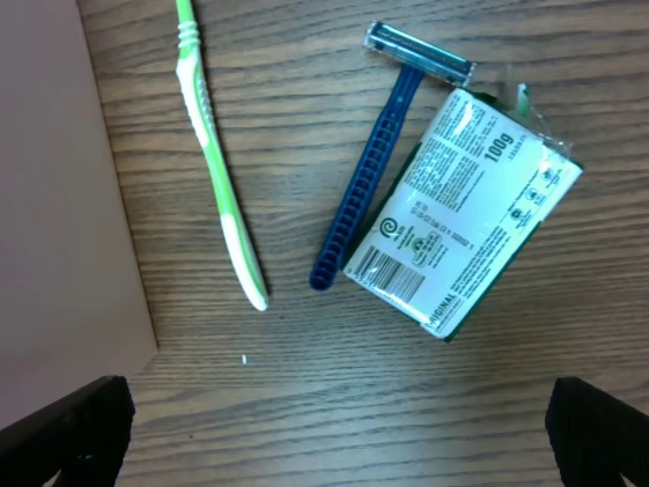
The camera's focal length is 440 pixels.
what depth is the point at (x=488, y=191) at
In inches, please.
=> Around 6.4 in
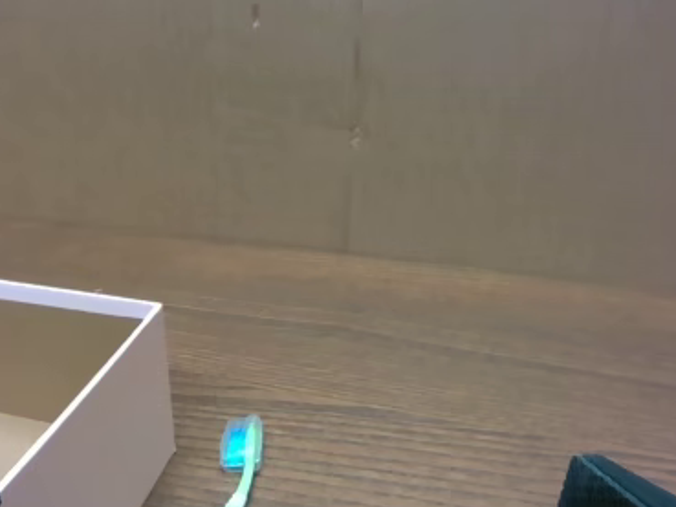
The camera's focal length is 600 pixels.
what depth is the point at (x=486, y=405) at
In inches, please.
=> Around 16.6 in
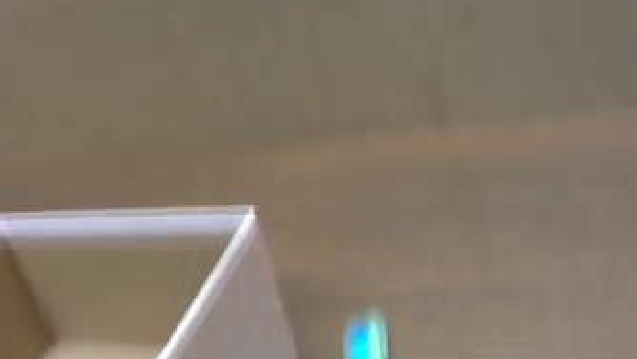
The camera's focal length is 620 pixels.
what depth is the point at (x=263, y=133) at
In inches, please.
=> Around 27.5 in
